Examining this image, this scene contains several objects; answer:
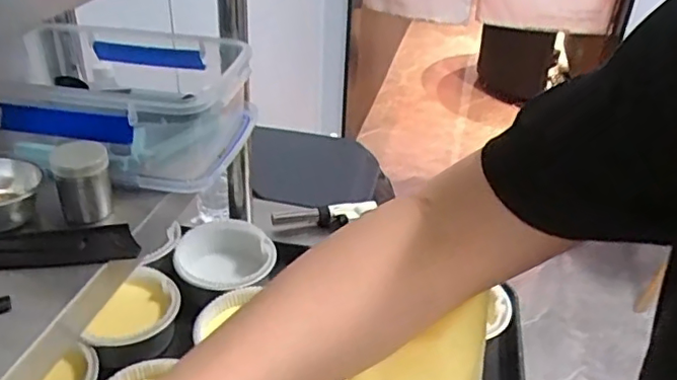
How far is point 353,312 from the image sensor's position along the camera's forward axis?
300 millimetres

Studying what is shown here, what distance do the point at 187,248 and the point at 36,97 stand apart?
0.314m

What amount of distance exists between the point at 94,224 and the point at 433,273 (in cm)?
37.4

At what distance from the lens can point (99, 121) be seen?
575 mm

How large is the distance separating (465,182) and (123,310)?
54.3 centimetres

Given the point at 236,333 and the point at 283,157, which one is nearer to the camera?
the point at 236,333

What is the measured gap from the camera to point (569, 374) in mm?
1672

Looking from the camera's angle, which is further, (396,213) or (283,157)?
(283,157)

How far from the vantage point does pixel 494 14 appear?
6.880 ft

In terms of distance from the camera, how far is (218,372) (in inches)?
10.69

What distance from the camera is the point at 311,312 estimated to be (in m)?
0.290

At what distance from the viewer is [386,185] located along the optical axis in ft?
4.714

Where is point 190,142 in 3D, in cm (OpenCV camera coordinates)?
(-17.4, -5.5, 69.5)

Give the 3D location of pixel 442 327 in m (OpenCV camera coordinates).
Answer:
(0.058, 0.078, 0.345)

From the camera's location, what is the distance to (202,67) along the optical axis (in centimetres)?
76.5

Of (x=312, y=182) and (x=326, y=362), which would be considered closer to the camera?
(x=326, y=362)

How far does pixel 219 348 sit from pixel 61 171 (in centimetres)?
32.4

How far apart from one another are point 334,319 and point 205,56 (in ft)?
1.766

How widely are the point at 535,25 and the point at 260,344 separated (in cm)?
209.5

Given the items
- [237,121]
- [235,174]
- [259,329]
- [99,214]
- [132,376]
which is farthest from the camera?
[235,174]

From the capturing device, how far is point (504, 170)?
321 millimetres

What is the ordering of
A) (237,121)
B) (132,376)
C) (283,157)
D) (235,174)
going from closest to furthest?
(132,376) < (237,121) < (235,174) < (283,157)

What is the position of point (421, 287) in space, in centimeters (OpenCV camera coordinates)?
(4.2, 5.1, 31.6)
